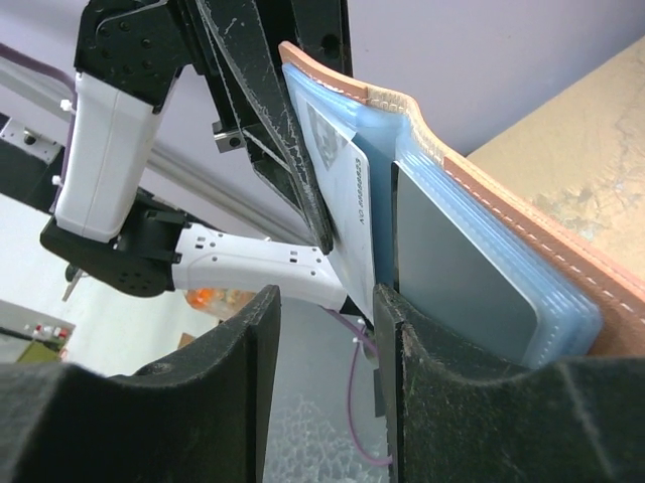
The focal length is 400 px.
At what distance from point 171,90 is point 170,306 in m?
2.814

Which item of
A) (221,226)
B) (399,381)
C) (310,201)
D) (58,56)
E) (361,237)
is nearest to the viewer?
(399,381)

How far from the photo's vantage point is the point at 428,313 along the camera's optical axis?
12.2cm

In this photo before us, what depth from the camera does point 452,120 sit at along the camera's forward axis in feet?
2.060

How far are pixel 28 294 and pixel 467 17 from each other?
2.781 meters

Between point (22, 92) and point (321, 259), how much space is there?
1.727 feet

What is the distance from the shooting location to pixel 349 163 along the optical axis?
0.409 ft

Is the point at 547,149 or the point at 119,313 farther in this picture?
the point at 119,313

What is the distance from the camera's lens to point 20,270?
2.353 meters

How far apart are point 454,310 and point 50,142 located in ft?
3.855

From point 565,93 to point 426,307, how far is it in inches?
22.19

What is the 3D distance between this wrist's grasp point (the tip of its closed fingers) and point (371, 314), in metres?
0.023

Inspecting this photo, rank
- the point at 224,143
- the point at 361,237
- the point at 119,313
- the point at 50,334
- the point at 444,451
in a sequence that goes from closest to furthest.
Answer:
the point at 444,451 → the point at 361,237 → the point at 224,143 → the point at 50,334 → the point at 119,313

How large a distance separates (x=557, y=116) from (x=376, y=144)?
0.533 meters

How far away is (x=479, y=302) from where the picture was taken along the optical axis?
0.093 metres

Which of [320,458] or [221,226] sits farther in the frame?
[221,226]

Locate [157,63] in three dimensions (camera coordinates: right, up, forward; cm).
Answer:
(-10.8, 11.5, 24.7)

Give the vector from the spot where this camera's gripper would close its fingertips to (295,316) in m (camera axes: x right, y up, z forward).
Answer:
(-0.066, -0.124, 0.646)

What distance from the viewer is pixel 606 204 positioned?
427mm

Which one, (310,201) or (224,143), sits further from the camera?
(224,143)

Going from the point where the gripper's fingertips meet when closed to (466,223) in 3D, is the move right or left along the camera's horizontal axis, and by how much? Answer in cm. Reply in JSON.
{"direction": "right", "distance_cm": 3.3}

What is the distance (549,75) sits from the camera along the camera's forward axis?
0.558m

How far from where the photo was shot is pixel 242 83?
157mm

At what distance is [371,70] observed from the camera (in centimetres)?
57.3

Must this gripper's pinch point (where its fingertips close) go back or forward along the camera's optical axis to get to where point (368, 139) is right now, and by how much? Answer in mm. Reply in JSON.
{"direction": "back", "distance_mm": 33}

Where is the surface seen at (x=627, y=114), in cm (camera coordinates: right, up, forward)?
(34.9, 15.6, 45.8)

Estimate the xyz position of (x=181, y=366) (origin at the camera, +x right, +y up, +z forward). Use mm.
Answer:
(-27, -22, 73)
